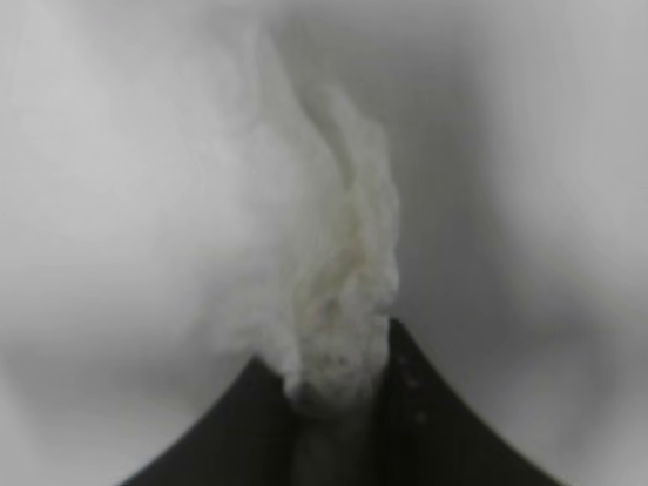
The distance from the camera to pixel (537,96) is 0.11 m.
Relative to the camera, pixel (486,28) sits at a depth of 0.11 m.
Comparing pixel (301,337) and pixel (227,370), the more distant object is pixel (227,370).
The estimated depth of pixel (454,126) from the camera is 0.11 m.
